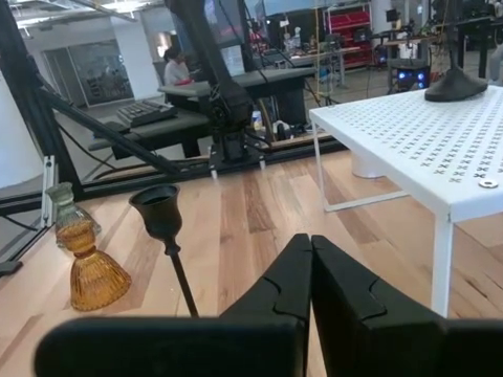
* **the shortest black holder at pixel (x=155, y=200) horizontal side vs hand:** left
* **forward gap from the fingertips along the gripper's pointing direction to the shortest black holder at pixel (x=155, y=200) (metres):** 0.10
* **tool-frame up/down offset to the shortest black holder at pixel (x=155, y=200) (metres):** 0.02 down
